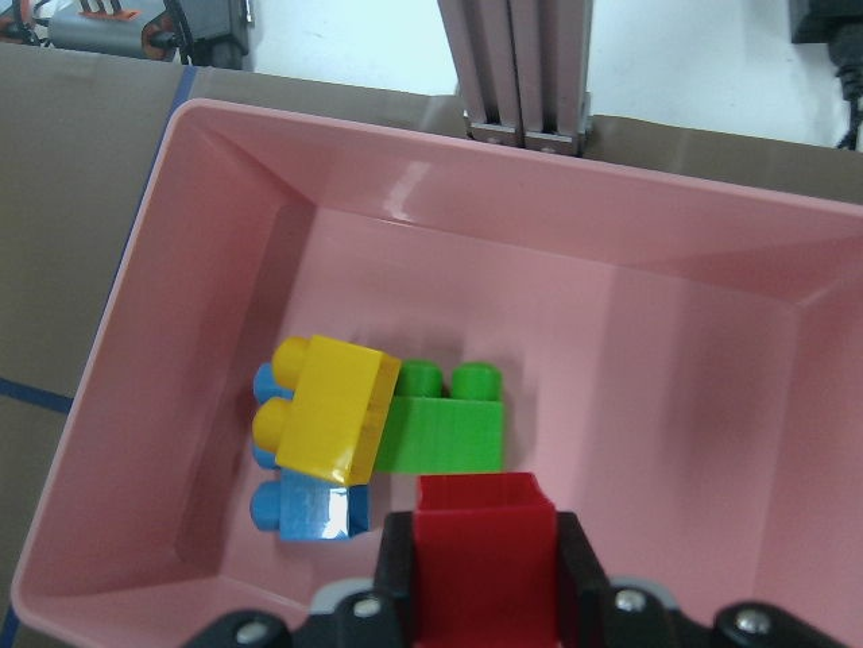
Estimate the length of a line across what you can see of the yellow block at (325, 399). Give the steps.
Actual size: about 6.2 cm
Edge pixels: (305, 473), (341, 341)
Size in pixels = sqrt((341 - 305)^2 + (473 - 341)^2) = 137 px
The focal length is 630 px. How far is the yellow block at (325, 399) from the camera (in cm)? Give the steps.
Depth = focal length * actual size / size in pixels = 630 * 6.2 / 137 = 28.5 cm
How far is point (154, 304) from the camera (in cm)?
30.7
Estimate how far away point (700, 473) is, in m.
0.315
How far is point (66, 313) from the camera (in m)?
0.408
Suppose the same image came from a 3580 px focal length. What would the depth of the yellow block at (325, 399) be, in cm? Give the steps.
Depth = focal length * actual size / size in pixels = 3580 * 6.2 / 137 = 162.0 cm
